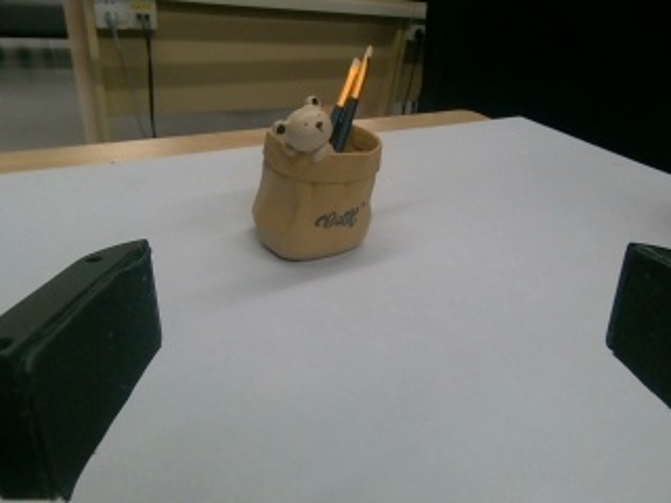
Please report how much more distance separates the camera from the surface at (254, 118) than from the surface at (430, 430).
About 215.1 cm
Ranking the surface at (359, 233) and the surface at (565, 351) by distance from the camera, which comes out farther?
The surface at (359, 233)
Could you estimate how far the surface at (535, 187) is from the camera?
About 47.7 cm
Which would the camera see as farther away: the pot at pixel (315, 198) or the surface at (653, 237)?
The surface at (653, 237)
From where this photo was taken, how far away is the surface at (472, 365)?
About 25.0 cm
